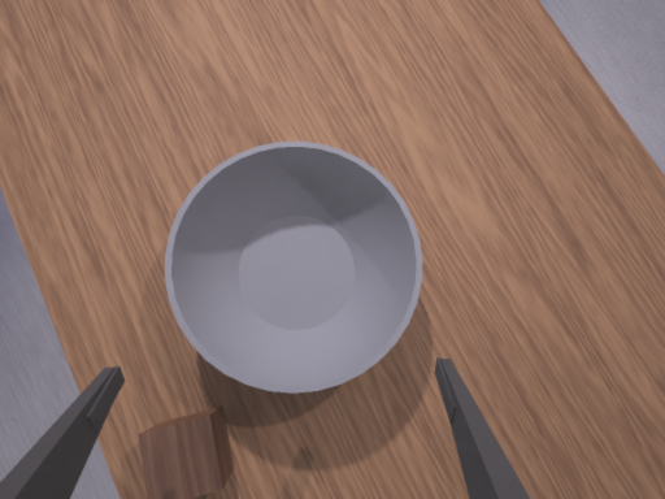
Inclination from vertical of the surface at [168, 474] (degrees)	90
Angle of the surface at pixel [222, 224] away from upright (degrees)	41
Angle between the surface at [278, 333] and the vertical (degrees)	56
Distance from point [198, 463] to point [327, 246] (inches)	4.8
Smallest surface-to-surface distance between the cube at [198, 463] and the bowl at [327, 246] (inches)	0.8
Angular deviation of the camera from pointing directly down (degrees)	14
